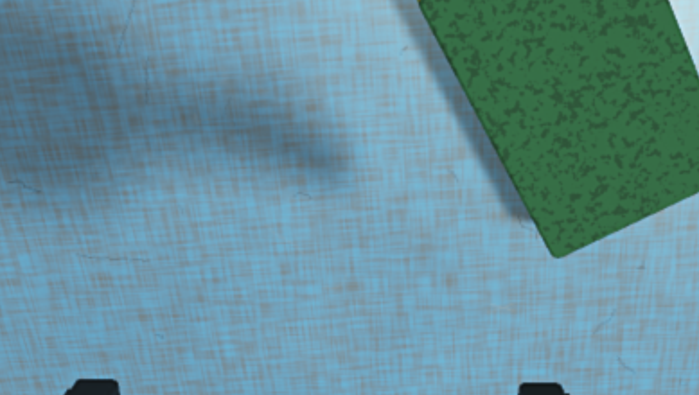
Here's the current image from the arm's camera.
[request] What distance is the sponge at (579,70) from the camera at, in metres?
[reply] 0.20 m
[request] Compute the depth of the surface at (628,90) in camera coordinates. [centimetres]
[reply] 21 cm
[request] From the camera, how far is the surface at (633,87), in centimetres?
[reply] 21 cm
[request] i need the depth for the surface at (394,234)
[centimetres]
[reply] 26 cm
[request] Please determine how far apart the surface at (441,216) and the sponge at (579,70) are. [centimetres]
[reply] 7 cm
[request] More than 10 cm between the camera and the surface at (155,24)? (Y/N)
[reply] Y
